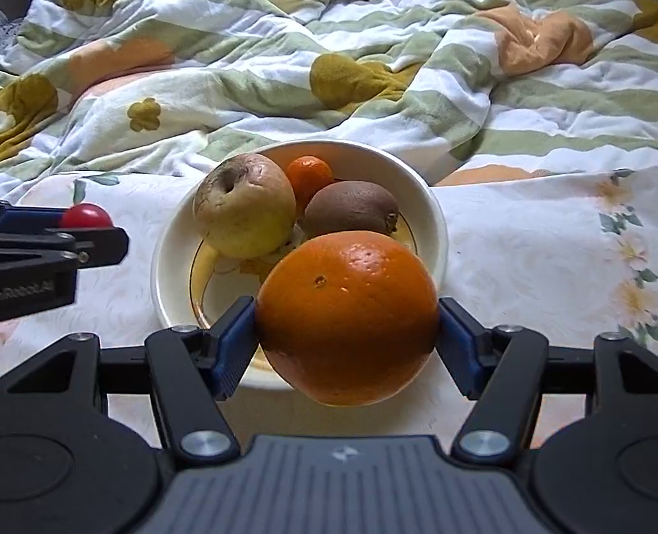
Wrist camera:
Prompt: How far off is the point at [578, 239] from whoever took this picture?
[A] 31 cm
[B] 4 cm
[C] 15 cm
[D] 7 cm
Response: A

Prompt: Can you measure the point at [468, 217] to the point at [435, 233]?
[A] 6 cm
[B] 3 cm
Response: A

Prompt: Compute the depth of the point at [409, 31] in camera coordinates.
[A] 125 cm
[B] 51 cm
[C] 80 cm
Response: C

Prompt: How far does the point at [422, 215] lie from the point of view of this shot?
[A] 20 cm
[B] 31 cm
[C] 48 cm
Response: B

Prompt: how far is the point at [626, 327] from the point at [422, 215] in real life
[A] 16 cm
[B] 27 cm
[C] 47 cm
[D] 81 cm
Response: A

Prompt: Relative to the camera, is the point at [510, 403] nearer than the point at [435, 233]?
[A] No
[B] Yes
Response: B

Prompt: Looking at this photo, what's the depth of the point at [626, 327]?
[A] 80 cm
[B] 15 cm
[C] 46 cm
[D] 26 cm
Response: D

